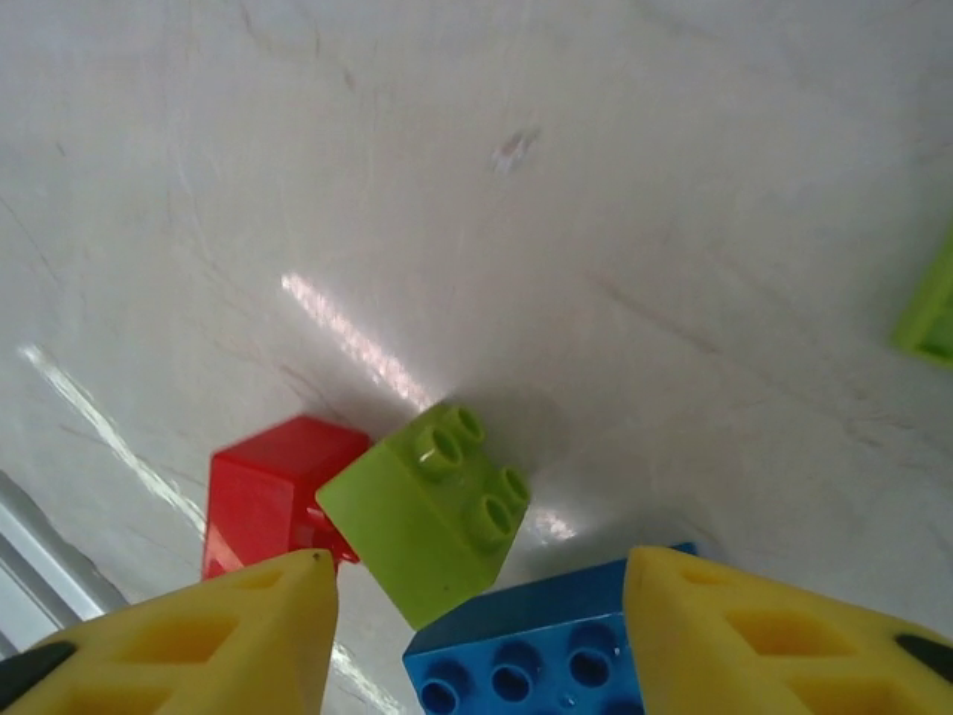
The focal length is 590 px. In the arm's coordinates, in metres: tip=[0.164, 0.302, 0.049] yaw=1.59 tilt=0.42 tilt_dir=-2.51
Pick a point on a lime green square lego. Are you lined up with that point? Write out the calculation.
Lime green square lego: pixel (429, 510)
Spot straight below the gripper: (492, 553)
Offset right in the picture ≈ -0.010 m
Offset up in the picture ≈ 0.008 m
Picture right, in the arm's axes = (cos(yaw), sin(yaw)) = (cos(1.59), sin(1.59)) = (-0.019, 1.000)
Picture up, in the arm's axes = (-sin(yaw), cos(yaw)) = (-1.000, -0.019)
Move = offset right · picture right + offset up · picture up = -0.010 · (-0.019, 1.000) + 0.008 · (-1.000, -0.019) = (-0.008, -0.010) m
Target = tip + move = (0.164, 0.302) + (-0.008, -0.010) = (0.156, 0.292) m
Distance to move = √((-0.008)² + (-0.010)²) = 0.013 m
Lined up (within 0.02 m)? 0.013 < 0.02, so yes
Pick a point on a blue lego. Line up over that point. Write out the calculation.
Blue lego: pixel (521, 648)
Spot straight below the gripper: (492, 553)
Offset right in the picture ≈ 0.004 m
Offset up in the picture ≈ -0.025 m
Picture right, in the arm's axes = (cos(yaw), sin(yaw)) = (cos(1.59), sin(1.59)) = (-0.019, 1.000)
Picture up, in the arm's axes = (-sin(yaw), cos(yaw)) = (-1.000, -0.019)
Move = offset right · picture right + offset up · picture up = 0.004 · (-0.019, 1.000) + (-0.025) · (-1.000, -0.019) = (0.025, 0.004) m
Target = tip + move = (0.164, 0.302) + (0.025, 0.004) = (0.189, 0.306) m
Distance to move = √(0.025² + 0.004²) = 0.025 m
Lined up to begin with (within 0.02 m)? 0.025 ≥ 0.02, so no
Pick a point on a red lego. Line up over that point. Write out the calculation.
Red lego: pixel (276, 492)
Spot straight below the gripper: (492, 553)
Offset right in the picture ≈ -0.041 m
Offset up in the picture ≈ 0.008 m
Picture right, in the arm's axes = (cos(yaw), sin(yaw)) = (cos(1.59), sin(1.59)) = (-0.019, 1.000)
Picture up, in the arm's axes = (-sin(yaw), cos(yaw)) = (-1.000, -0.019)
Move = offset right · picture right + offset up · picture up = -0.041 · (-0.019, 1.000) + 0.008 · (-1.000, -0.019) = (-0.007, -0.041) m
Target = tip + move = (0.164, 0.302) + (-0.007, -0.041) = (0.157, 0.261) m
Distance to move = √((-0.007)² + (-0.041)²) = 0.042 m
Lined up to begin with (within 0.02 m)? 0.042 ≥ 0.02, so no
